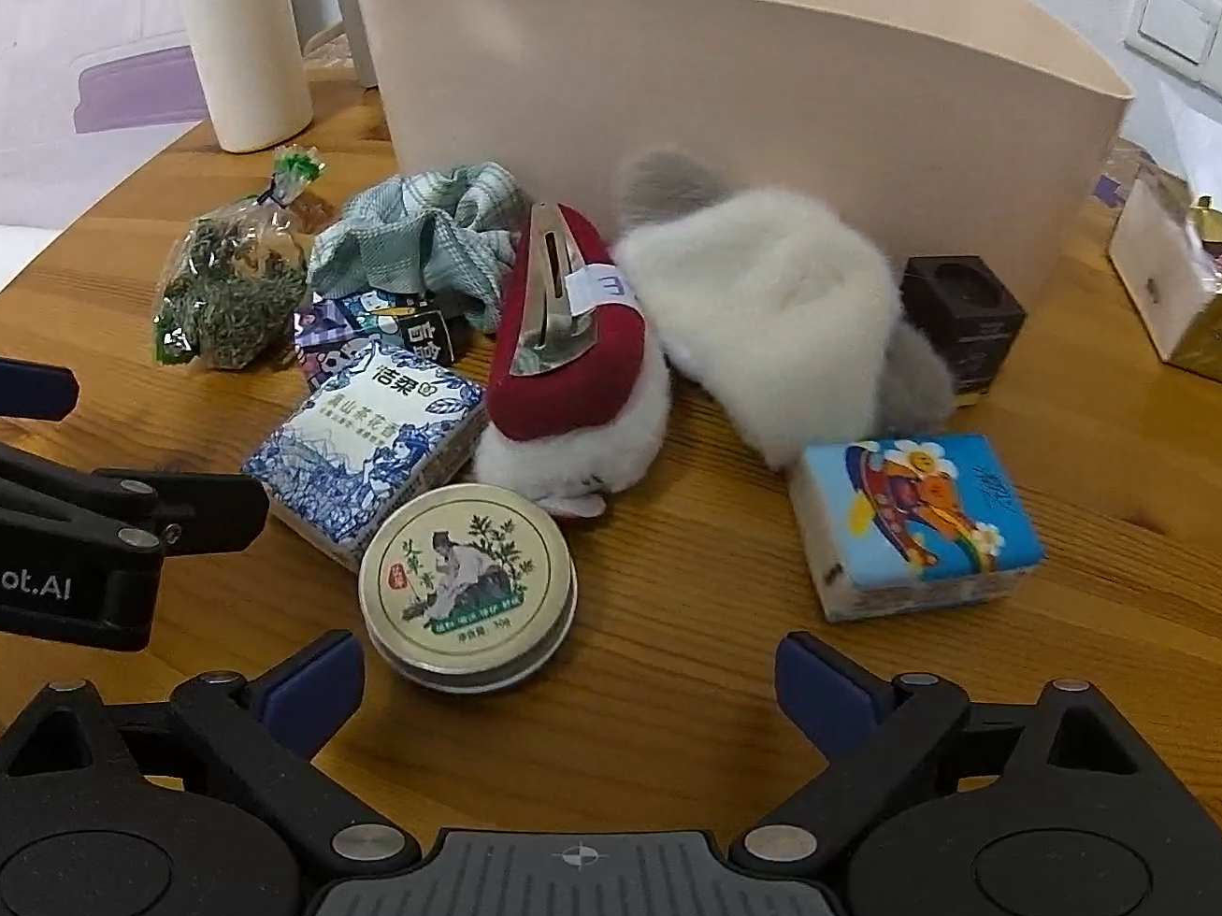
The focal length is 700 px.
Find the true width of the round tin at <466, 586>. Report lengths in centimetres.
My estimate is 5.4 cm.
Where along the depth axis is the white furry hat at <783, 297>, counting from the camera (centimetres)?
19.9 cm or so.
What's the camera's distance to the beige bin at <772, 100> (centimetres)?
Estimated at 18.7 cm.
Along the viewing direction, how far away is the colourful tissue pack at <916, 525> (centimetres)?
It's about 17.0 cm away.
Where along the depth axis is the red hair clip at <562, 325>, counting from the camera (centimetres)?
It's about 19.1 cm away.
